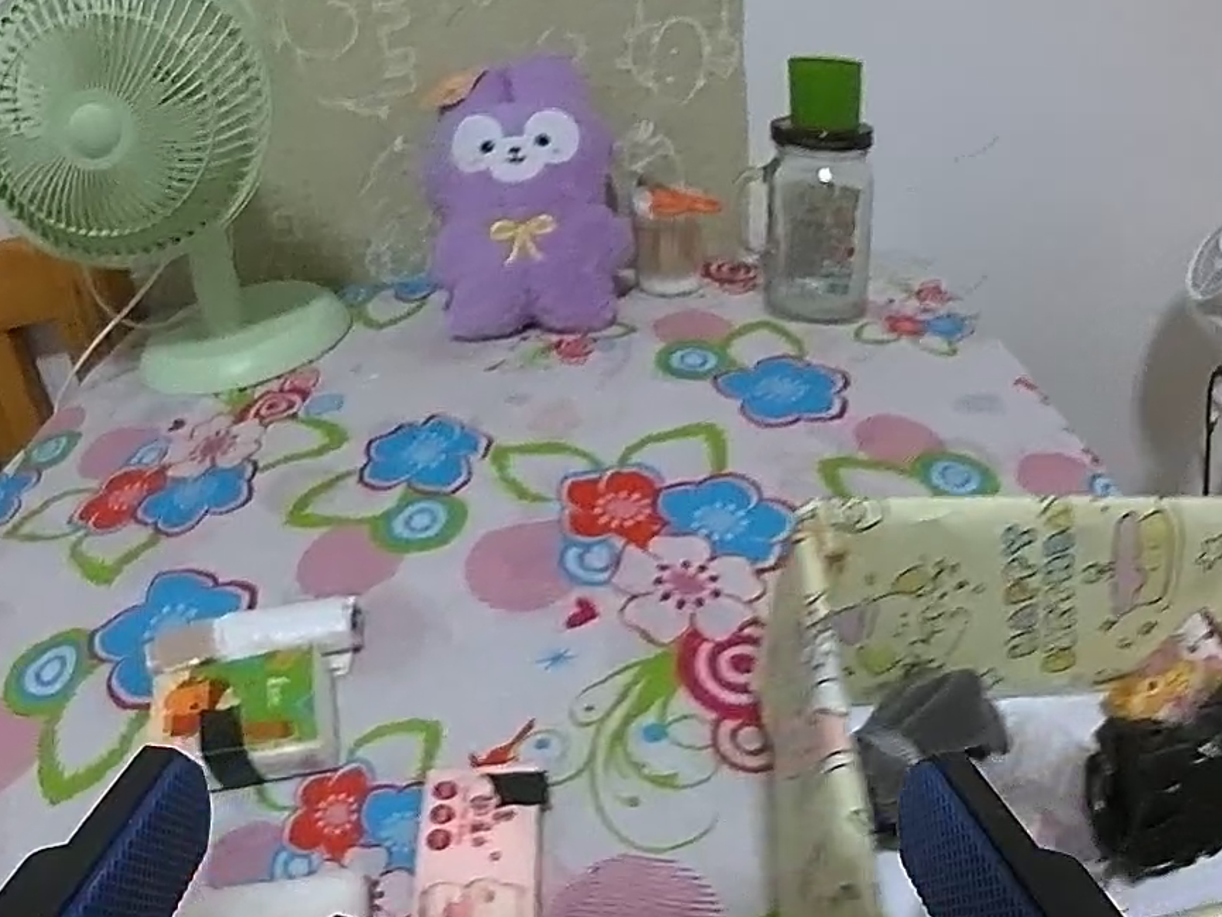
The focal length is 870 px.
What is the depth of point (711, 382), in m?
0.535
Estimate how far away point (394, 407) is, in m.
0.542
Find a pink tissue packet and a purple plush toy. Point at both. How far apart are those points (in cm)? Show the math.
Pink tissue packet: pixel (475, 844), depth: about 27.3 cm
Purple plush toy: pixel (530, 245), depth: about 57.9 cm
Offset across the image: about 29.4 cm
Depth offset = 57.9 - 27.3 = 30.6 cm
Total distance = sqrt(offset across the image^2 + depth offset^2) = sqrt(29.4^2 + 30.6^2) = 42.4 cm
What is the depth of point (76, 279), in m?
0.684
